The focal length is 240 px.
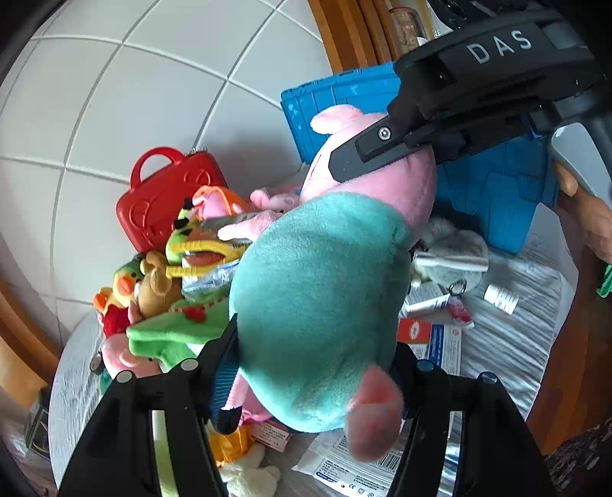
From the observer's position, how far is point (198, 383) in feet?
0.213

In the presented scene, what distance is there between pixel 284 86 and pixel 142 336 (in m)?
0.904

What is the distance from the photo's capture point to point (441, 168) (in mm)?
287

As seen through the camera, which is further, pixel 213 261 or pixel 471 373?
pixel 213 261

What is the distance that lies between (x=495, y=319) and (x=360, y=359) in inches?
11.19

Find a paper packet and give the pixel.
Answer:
(363, 466)

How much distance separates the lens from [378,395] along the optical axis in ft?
0.197

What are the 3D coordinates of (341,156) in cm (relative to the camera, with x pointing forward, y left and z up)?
(9.8, -1.6, 4.6)

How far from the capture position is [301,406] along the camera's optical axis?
0.070 m

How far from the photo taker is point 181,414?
0.155 feet

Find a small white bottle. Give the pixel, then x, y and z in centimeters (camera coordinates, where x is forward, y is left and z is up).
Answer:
(501,298), at (22.7, -26.0, -5.3)

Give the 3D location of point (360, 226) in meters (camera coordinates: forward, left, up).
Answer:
(0.090, -0.022, 0.013)

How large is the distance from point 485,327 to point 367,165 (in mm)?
277

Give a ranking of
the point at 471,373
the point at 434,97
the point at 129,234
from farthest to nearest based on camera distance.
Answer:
the point at 129,234, the point at 471,373, the point at 434,97

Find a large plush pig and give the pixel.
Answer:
(318,306)

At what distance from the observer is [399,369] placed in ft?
0.241

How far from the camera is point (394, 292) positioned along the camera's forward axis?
0.288 ft

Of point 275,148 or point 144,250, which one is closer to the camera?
point 144,250

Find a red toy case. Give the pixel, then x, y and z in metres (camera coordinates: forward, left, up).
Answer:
(165, 199), at (0.475, 0.333, 0.141)

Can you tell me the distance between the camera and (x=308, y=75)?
74.4 cm

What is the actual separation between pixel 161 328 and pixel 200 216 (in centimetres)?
26.1
